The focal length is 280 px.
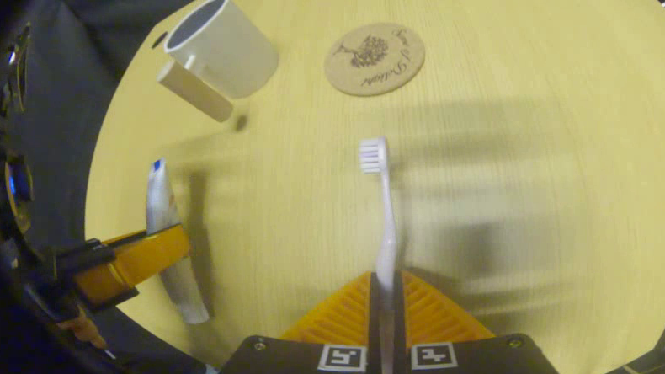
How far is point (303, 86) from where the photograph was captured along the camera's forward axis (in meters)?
0.228

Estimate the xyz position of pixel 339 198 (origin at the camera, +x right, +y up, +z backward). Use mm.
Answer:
(5, -9, -191)

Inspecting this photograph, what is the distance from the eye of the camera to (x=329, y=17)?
0.816ft

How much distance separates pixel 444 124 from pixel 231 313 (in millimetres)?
253

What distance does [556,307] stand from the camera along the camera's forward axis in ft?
0.380

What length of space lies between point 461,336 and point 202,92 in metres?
0.230

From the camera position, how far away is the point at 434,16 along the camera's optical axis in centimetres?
20.2

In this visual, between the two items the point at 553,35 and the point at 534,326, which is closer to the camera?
the point at 534,326

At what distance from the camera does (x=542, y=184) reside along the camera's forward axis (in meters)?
0.138

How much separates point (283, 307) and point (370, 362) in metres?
0.134

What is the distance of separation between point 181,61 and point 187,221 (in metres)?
0.171

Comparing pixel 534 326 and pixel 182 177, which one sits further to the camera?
pixel 182 177

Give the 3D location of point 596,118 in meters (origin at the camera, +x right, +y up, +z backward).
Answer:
(0.199, 0.055, -0.126)

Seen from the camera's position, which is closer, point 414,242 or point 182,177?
point 414,242

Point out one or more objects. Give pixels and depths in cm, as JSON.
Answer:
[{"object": "toothbrush", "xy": [387, 254], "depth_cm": 14.8}]

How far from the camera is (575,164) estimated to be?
0.426 feet

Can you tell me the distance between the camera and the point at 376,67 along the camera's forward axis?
201mm

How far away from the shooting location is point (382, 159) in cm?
14.9
